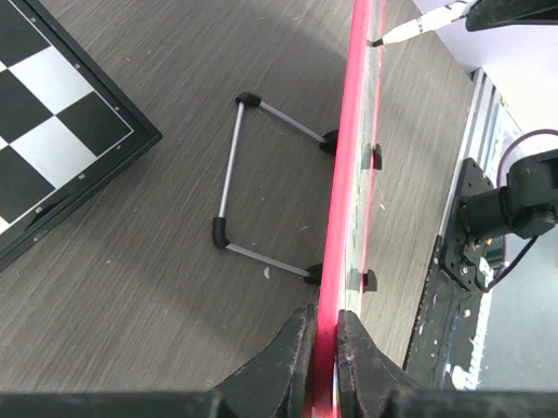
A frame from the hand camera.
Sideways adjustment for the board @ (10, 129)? 7.6 in left
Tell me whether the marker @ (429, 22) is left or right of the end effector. right
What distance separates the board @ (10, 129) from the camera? 11.1 in
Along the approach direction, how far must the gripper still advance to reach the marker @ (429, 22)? 7.5 in
